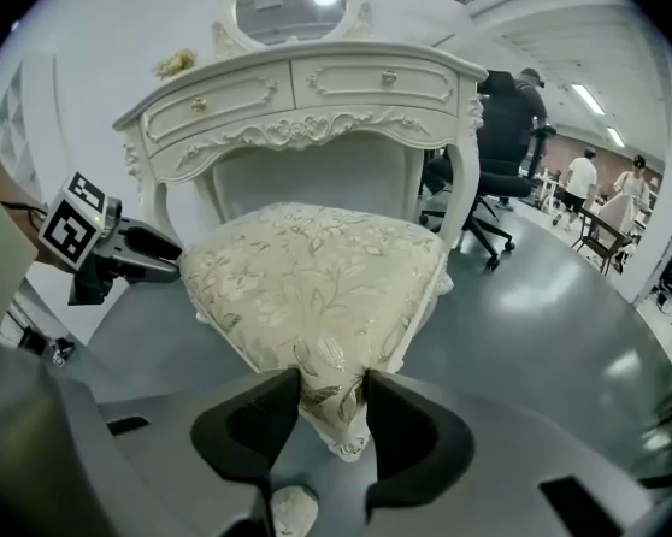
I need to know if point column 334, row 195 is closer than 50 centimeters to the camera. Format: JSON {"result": false}
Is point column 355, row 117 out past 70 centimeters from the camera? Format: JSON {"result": false}
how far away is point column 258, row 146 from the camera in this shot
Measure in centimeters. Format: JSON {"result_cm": 35.5}
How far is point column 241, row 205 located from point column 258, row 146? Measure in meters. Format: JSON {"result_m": 0.528}
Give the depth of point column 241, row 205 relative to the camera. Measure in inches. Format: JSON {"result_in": 31.6}
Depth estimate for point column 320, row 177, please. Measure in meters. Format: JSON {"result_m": 0.792}
